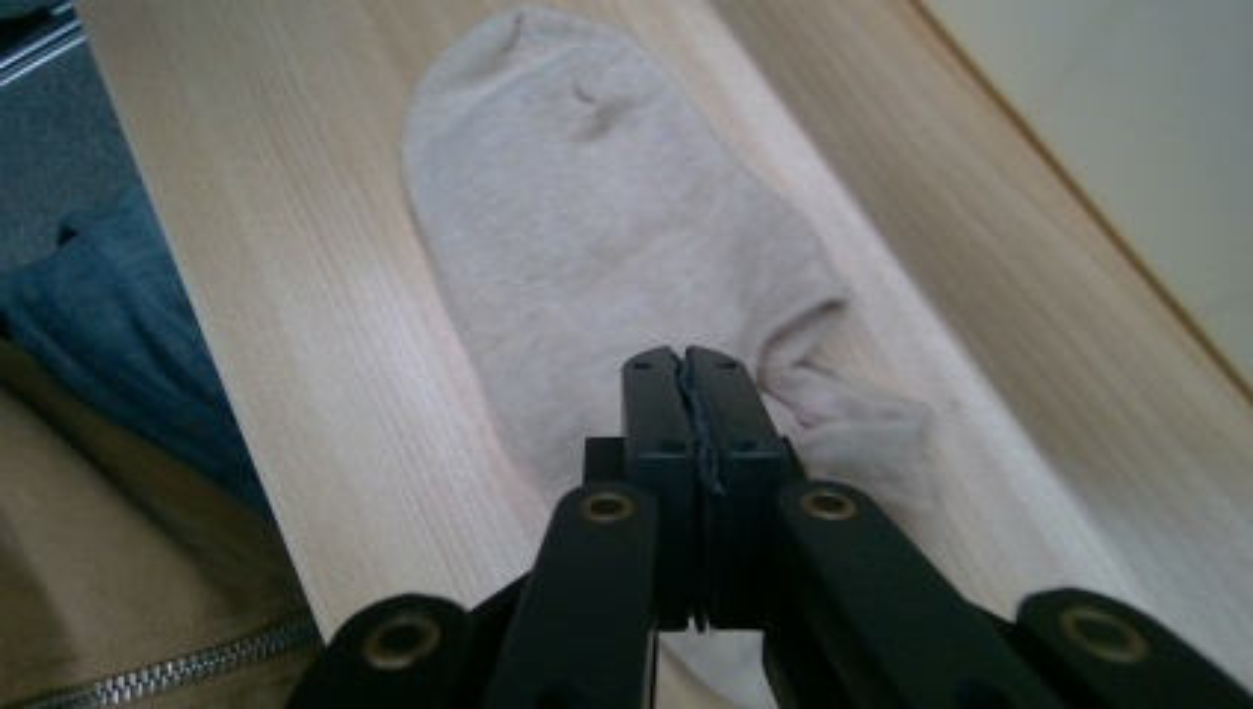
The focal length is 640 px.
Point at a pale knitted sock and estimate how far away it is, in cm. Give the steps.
Position in the image: (616, 243)
Endpoints: (482, 379), (776, 198)
Span in the image = √((776 - 482)² + (379 - 198)²) = 345 px
Real span ≈ 8.8 cm
Depth = focal length × real span / span in the image = 640 × 8.8 / 345 = 16.3 cm
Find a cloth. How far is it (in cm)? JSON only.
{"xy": [98, 317], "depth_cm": 26.0}
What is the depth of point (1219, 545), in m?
0.138
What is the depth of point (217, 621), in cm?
18.5
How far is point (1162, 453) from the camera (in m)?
0.143
